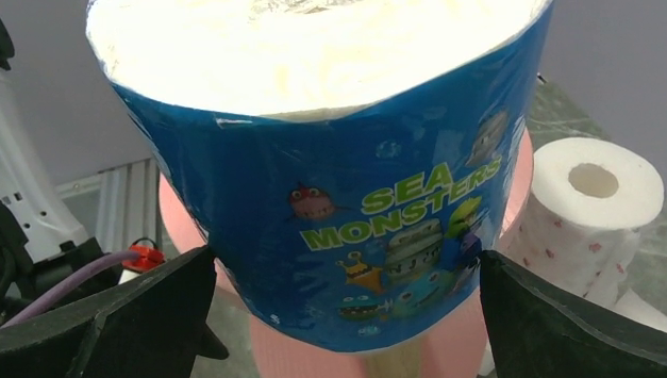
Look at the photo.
Question: How far off is the point at column 415, row 261 from whoever took this picture? Answer in a sentence.
Answer: The point at column 415, row 261 appears at a camera distance of 11.5 centimeters.

Question: Find the depth of the point at column 484, row 273. Answer in a sentence.
Answer: From the look of it, the point at column 484, row 273 is 13.9 centimeters from the camera.

Question: What's the as-the-crow-flies distance from the point at column 115, row 170 to the point at column 317, row 300? Answer in a sentence.
Answer: Taking depth into account, the point at column 115, row 170 and the point at column 317, row 300 are 77.0 centimeters apart.

Question: How far is the point at column 497, row 186 from where the picture was taken? Answer in a sentence.
Answer: From the look of it, the point at column 497, row 186 is 11.6 centimeters from the camera.

Question: Which one's further back, the point at column 184, row 230 or the point at column 115, row 170? Answer in a sentence.
Answer: Comparing the point at column 115, row 170 and the point at column 184, row 230, the more distant object is the point at column 115, row 170.

Question: Tell me the distance from the viewpoint to the point at column 600, row 327. Answer in a sentence.
Answer: Seen from the camera, the point at column 600, row 327 lies at a depth of 8.1 centimeters.

Question: Does the point at column 317, row 300 fall at a range of less than 23 centimeters from the camera? Return a boolean.
Answer: true

